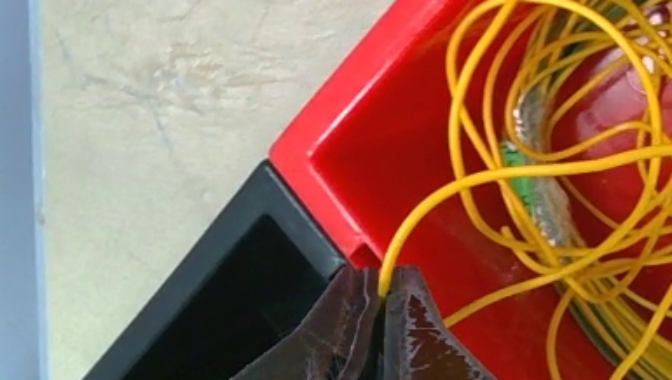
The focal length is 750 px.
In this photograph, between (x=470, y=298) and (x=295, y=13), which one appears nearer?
(x=470, y=298)

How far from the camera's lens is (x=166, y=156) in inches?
12.39

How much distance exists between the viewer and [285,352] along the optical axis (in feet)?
0.323

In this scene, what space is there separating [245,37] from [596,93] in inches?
5.24

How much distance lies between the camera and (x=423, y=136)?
7.45 inches

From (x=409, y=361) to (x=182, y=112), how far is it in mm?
227

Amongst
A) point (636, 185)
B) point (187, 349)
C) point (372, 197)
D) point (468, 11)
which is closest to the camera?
point (468, 11)

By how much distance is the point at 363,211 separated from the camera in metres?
0.168

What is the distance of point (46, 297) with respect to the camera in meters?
0.389

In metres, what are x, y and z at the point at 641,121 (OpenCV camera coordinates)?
(0.082, -0.018, 0.192)

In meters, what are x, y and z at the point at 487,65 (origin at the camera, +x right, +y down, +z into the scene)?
(0.037, -0.030, 0.176)

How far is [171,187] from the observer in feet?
1.041

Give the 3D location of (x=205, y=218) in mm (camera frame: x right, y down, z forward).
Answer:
(-52, 11, 311)

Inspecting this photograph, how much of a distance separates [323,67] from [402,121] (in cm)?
8.9

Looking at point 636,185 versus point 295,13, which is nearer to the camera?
point 636,185

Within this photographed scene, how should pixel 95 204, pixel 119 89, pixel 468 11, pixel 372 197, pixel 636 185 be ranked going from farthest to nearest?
pixel 95 204, pixel 119 89, pixel 636 185, pixel 372 197, pixel 468 11

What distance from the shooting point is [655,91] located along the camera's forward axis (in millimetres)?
188

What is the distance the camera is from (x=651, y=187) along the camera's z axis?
0.185 metres

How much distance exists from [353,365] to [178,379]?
0.552 feet

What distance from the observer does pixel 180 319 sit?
0.704 feet

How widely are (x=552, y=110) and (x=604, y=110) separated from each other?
0.015 m

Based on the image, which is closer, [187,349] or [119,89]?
[187,349]

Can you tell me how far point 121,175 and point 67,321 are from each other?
0.094 meters
